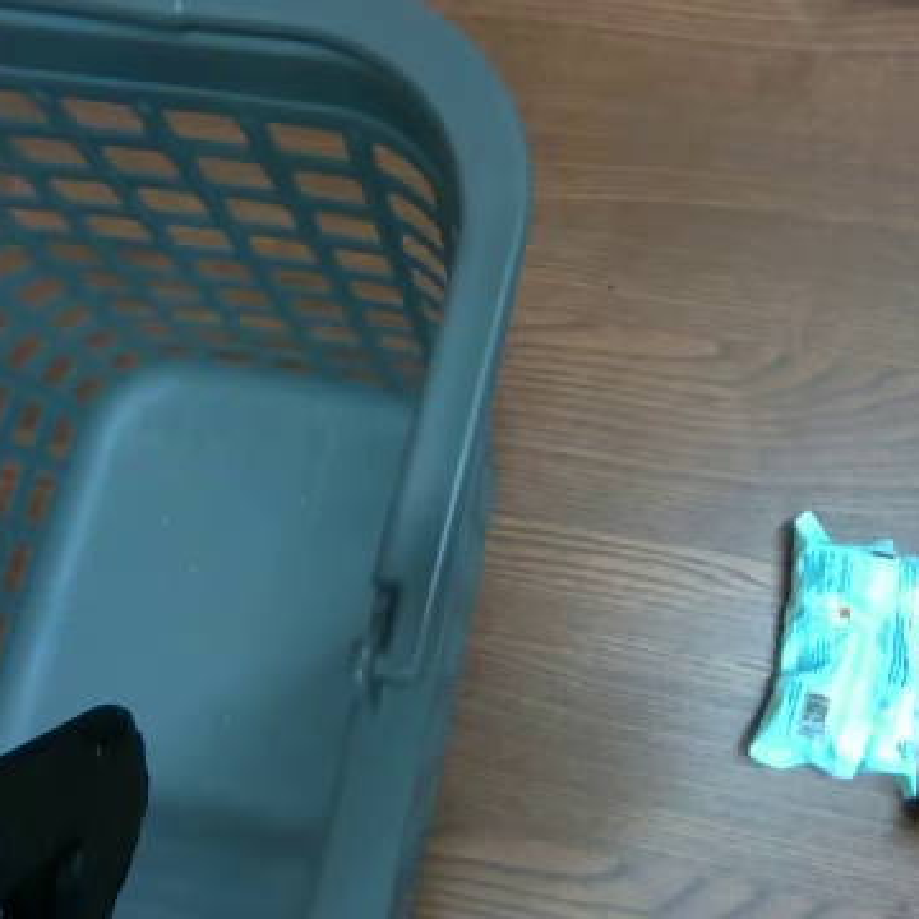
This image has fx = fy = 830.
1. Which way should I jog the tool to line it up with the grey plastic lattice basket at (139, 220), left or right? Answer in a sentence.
That's left.
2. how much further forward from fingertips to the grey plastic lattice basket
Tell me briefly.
25.7 centimetres along the approach axis.
